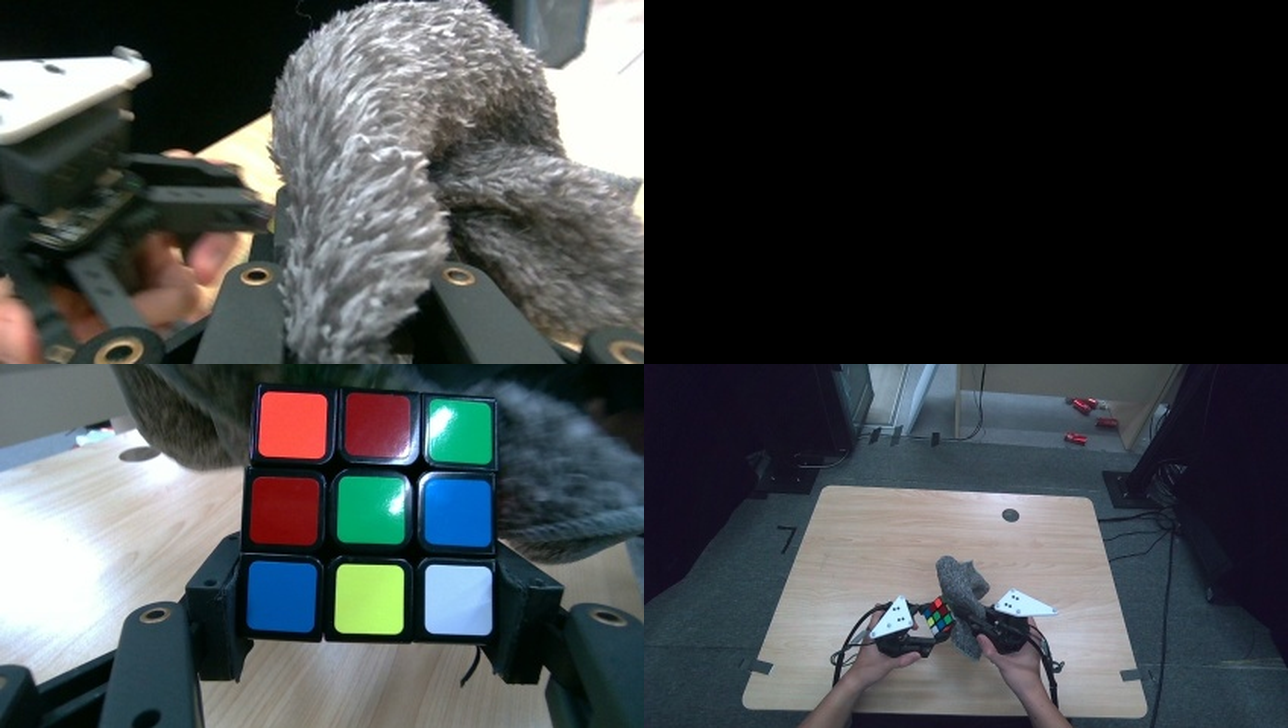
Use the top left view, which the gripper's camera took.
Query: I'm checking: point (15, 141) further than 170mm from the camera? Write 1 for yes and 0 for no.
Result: 0
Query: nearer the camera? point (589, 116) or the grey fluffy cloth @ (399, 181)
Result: the grey fluffy cloth @ (399, 181)
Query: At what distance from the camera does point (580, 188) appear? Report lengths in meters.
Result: 0.100m
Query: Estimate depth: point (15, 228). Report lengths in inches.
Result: 5.6in
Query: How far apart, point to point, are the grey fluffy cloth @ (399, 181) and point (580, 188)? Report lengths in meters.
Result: 0.061m
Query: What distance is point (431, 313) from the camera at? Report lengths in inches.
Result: 2.7in
